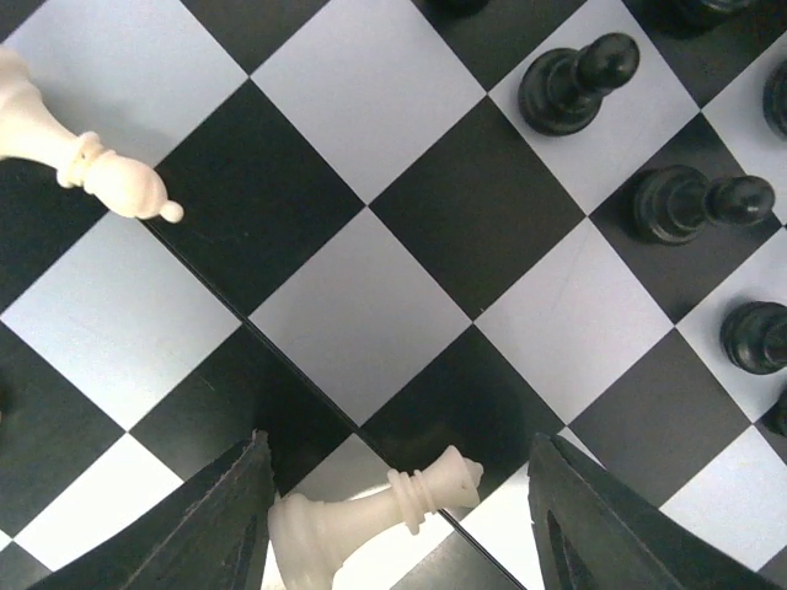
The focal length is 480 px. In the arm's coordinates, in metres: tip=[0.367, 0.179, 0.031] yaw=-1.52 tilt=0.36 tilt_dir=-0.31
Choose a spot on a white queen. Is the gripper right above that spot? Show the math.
White queen: at (370, 509)
Going straight down, the gripper lands at: (402, 463)
Error right in the image ≈ -0.006 m
Error up in the image ≈ -0.007 m
Image right, in the arm's axes = (cos(yaw), sin(yaw)) = (cos(-1.52), sin(-1.52)) = (0.051, -0.999)
Image up, in the arm's axes = (-sin(yaw), cos(yaw)) = (0.999, 0.051)
Move = error right × image right + error up × image up = -0.006 × (0.051, -0.999) + (-0.007) × (0.999, 0.051) = (-0.007, 0.006) m
Goal = tip + move = (0.367, 0.179) + (-0.007, 0.006) = (0.360, 0.185) m
Distance to move = √((-0.007)² + 0.006²) = 0.009 m
Lined up (within 0.02 m)? 0.009 < 0.02, so yes
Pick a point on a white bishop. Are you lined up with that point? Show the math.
White bishop: at (92, 166)
Going straight down, the gripper lands at: (402, 463)
Error right in the image ≈ -0.051 m
Error up in the image ≈ 0.057 m
Image right, in the arm's axes = (cos(yaw), sin(yaw)) = (cos(-1.52), sin(-1.52)) = (0.051, -0.999)
Image up, in the arm's axes = (-sin(yaw), cos(yaw)) = (0.999, 0.051)
Move = error right × image right + error up × image up = -0.051 × (0.051, -0.999) + 0.057 × (0.999, 0.051) = (0.054, 0.054) m
Goal = tip + move = (0.367, 0.179) + (0.054, 0.054) = (0.421, 0.233) m
Distance to move = √(0.054² + 0.054²) = 0.076 m
Lined up (within 0.02 m)? 0.076 ≥ 0.02, so no
